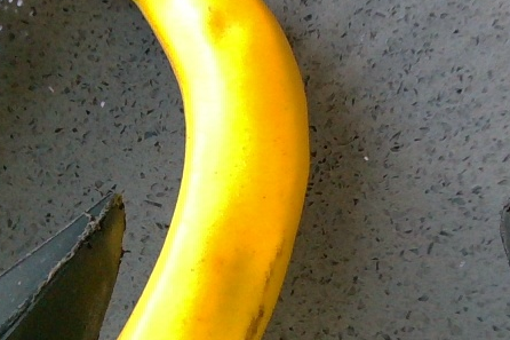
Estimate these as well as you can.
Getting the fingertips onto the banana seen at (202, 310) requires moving 2.6 cm left, 3.3 cm down and 0.2 cm back.
